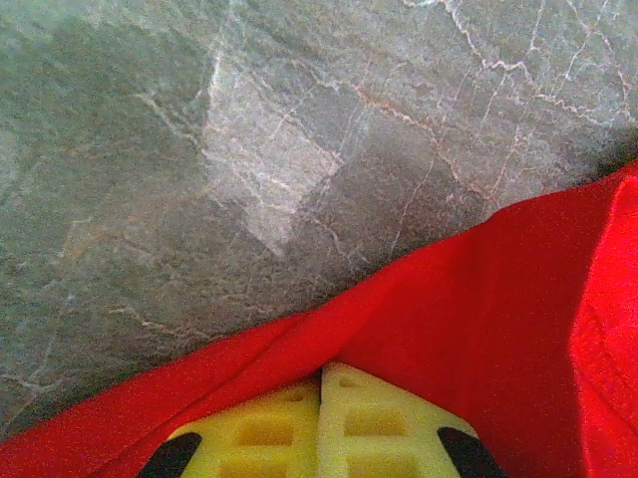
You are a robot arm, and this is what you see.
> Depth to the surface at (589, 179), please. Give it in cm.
11.6 centimetres.
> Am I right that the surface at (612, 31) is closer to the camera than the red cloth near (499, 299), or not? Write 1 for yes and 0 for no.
0
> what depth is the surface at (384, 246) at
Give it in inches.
3.6 inches.
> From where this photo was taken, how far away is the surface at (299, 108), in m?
0.072 metres.
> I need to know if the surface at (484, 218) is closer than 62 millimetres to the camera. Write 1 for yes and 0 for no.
0
